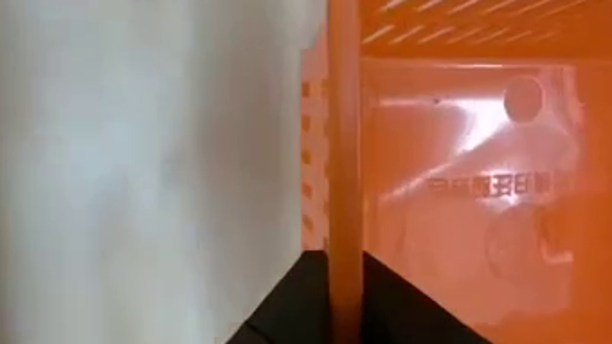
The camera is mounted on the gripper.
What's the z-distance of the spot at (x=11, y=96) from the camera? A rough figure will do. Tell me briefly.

The range from the camera to the spot at (x=11, y=96) is 230 mm.

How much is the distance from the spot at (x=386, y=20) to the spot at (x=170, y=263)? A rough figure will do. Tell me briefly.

Going straight from the spot at (x=386, y=20) to the spot at (x=170, y=263) covers 151 mm.

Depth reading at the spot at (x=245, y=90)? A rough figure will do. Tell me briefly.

The z-distance from the camera to the spot at (x=245, y=90) is 238 mm.

